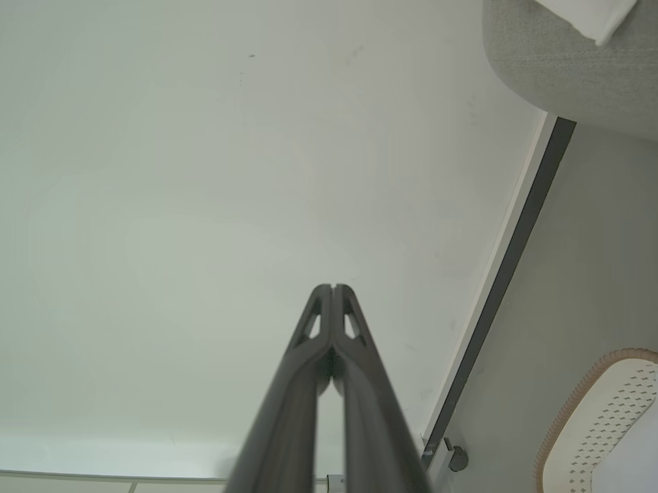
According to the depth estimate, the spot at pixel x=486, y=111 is 61 centimeters from the camera.
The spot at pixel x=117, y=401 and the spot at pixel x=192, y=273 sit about 50 centimeters from each other.
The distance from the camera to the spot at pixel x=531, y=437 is 65 centimeters.
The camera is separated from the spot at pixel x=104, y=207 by 65 centimeters.
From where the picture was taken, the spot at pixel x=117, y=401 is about 90 centimeters away.
